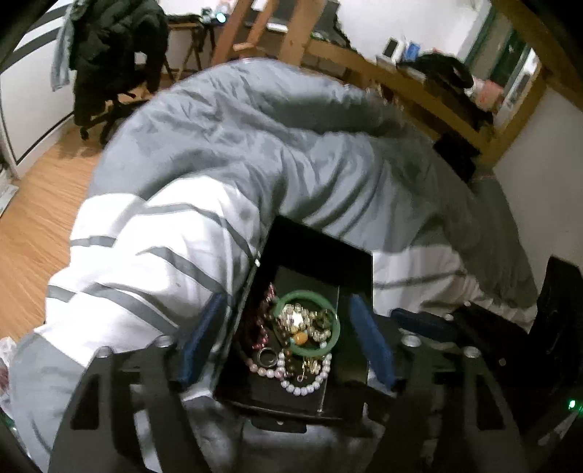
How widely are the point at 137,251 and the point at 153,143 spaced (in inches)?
7.10

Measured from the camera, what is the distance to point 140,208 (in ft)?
0.554

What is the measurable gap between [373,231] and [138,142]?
34.7cm

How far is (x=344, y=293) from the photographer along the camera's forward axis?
0.848 ft

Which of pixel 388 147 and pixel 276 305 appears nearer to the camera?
pixel 276 305

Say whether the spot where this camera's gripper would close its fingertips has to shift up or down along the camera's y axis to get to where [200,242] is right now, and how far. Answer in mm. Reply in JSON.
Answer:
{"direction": "up", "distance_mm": 35}

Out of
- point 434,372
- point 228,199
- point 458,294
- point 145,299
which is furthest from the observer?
point 458,294

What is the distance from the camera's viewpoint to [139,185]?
0.178 m

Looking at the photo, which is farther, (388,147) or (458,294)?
(388,147)

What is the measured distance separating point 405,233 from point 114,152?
1.346 ft

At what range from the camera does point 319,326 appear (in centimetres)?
23.0

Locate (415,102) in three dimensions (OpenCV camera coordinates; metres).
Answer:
(0.586, -0.654, 0.776)

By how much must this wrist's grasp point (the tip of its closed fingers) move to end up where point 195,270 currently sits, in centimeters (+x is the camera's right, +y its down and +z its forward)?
(-6.3, -1.6, 1.1)

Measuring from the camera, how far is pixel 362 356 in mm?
175

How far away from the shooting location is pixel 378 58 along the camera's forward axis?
1325mm

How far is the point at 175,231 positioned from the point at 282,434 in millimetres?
181

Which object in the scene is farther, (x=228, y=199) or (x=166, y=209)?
(x=228, y=199)

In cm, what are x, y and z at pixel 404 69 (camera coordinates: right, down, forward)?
(62.0, -93.6, 82.4)

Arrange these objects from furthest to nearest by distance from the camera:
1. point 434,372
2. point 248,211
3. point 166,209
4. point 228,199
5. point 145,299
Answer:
point 248,211 → point 228,199 → point 166,209 → point 145,299 → point 434,372

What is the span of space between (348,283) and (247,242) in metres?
0.128

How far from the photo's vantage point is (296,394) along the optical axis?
18.1 centimetres

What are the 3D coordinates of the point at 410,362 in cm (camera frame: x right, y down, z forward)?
(4.7, 4.7, 6.9)

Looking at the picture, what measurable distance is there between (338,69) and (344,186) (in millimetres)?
1791

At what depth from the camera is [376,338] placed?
0.272 ft

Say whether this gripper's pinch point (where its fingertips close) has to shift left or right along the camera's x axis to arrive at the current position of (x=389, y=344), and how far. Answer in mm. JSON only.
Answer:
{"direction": "right", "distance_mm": 40}

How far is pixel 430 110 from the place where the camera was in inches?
28.27

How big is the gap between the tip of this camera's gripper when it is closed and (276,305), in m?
0.098
